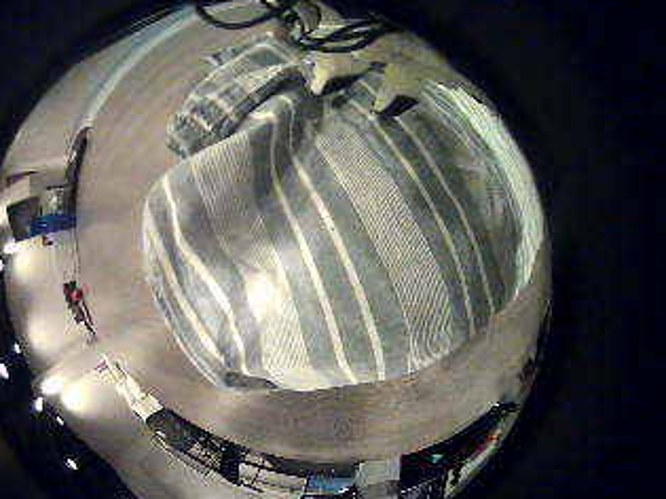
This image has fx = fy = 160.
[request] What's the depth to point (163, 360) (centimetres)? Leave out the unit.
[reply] 8.9
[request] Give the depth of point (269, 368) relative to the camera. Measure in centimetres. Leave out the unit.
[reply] 5.1
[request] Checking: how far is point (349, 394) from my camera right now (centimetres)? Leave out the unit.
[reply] 9.5
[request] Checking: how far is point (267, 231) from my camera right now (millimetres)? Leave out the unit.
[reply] 66
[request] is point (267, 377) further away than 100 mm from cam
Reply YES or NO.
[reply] NO
